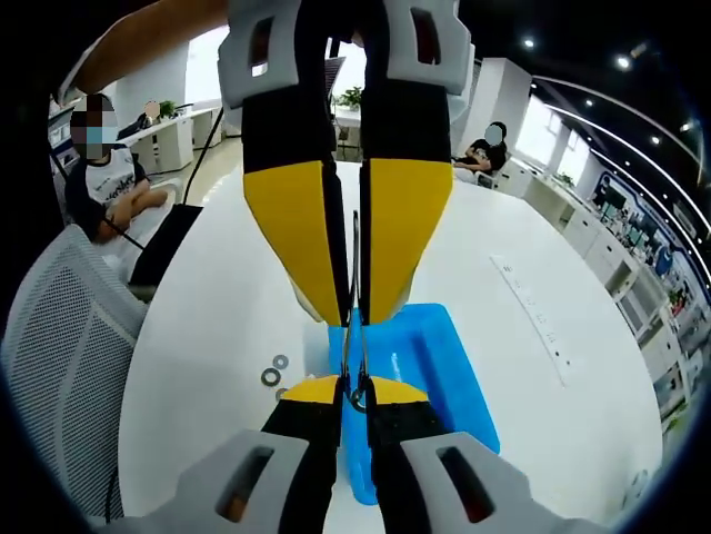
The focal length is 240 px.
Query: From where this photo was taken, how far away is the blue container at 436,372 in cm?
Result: 22.3 centimeters.
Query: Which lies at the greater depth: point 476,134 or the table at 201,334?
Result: Point 476,134.
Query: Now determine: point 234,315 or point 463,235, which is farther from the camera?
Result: Point 463,235.
